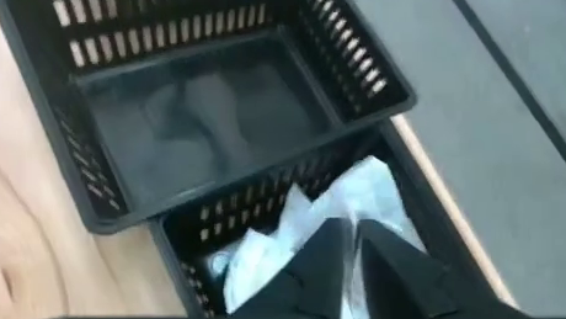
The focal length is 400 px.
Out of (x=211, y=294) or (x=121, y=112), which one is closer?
(x=211, y=294)

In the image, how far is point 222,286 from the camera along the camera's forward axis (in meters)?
0.19

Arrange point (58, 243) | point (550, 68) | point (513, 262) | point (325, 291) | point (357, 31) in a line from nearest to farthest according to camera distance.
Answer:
point (325, 291)
point (58, 243)
point (357, 31)
point (513, 262)
point (550, 68)

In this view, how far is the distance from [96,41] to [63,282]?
0.370ft

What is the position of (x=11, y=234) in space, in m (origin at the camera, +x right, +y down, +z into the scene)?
(-0.118, 0.033, 0.182)

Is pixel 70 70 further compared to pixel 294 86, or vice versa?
pixel 294 86

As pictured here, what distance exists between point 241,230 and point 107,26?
0.391 feet

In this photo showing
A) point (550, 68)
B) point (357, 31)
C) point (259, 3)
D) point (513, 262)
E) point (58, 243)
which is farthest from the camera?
point (550, 68)

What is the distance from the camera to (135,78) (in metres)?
0.22

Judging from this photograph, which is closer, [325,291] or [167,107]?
[325,291]

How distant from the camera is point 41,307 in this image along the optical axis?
17.3 cm

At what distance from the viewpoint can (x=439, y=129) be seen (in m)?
1.27

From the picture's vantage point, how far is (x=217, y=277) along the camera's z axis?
0.630 ft

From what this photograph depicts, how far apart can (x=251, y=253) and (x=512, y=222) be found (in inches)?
50.06

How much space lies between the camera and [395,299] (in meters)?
0.07

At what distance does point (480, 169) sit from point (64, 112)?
1303mm

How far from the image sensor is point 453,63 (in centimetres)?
141.1

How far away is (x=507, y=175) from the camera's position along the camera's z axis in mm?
1264

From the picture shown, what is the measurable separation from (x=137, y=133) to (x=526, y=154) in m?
1.44

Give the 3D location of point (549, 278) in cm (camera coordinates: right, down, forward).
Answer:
(82.0, 36.7, 114.9)

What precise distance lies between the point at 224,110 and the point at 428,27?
4.701 feet

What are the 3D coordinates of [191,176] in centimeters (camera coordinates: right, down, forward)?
(-4.7, 0.9, 21.1)

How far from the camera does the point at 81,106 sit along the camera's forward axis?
20.6cm
